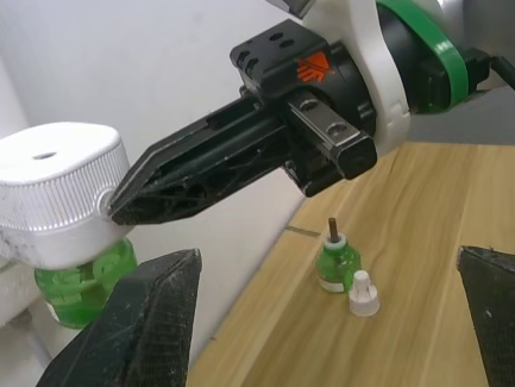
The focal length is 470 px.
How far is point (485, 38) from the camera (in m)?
0.191
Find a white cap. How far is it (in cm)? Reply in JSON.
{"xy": [363, 293], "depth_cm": 43.9}
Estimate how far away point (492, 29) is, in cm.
18.9
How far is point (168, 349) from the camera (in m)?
0.076
